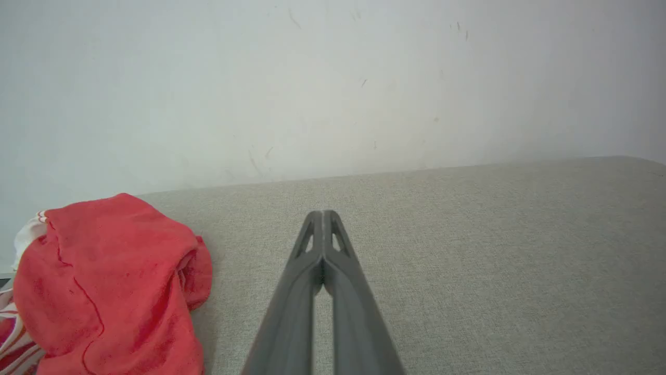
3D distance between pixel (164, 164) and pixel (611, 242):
28.5 inches
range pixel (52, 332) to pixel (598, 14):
33.7 inches
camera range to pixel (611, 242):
10.4 inches
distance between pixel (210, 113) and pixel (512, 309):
20.9 inches
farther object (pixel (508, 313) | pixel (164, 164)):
pixel (164, 164)
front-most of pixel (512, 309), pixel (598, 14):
pixel (512, 309)
